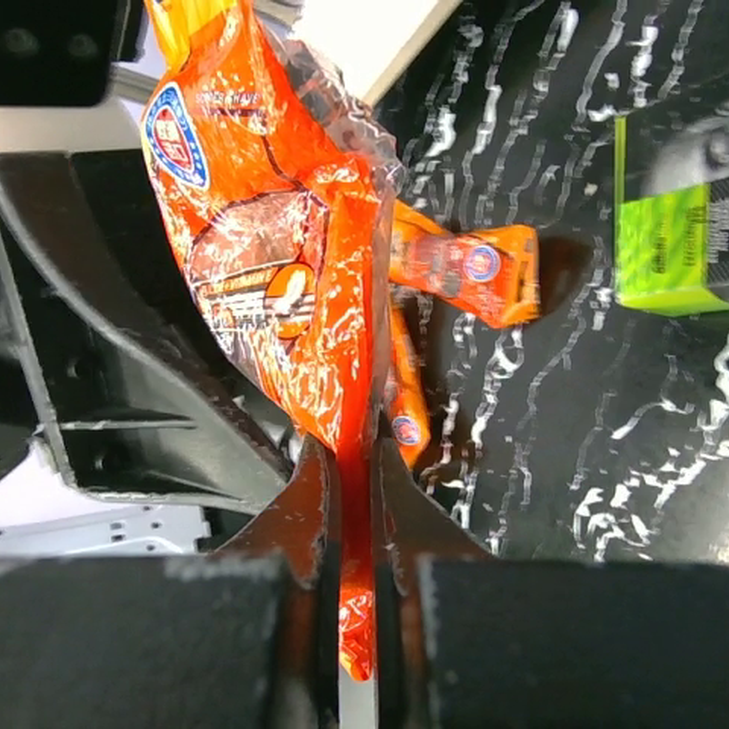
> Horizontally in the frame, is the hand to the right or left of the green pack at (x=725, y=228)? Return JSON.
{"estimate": "left"}
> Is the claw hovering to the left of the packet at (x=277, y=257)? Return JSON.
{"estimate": false}
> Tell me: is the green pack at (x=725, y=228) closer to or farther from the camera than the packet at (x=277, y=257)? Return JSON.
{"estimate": "farther"}
